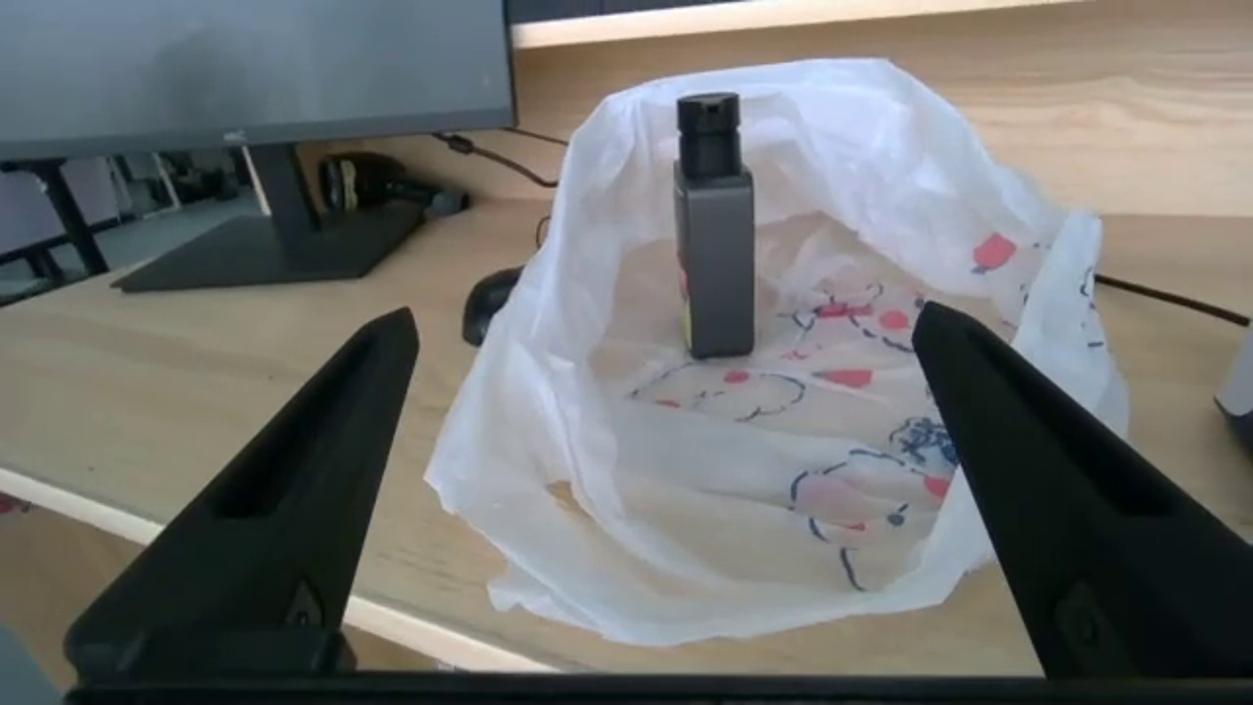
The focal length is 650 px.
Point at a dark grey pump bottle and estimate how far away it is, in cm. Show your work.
Position in the image: (713, 232)
Opposite edges: (706, 95), (725, 357)
Size in the image = √((725 − 706)² + (357 − 95)²) = 263 px
True size ≈ 14.0 cm
Distance from the camera = focal length × true size ÷ size in the image = 650 × 14.0 ÷ 263 = 34.6 cm
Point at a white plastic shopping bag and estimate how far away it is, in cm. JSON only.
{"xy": [784, 490], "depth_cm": 25.9}
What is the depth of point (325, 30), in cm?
54.1
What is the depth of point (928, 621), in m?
0.21
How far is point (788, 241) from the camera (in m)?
0.44
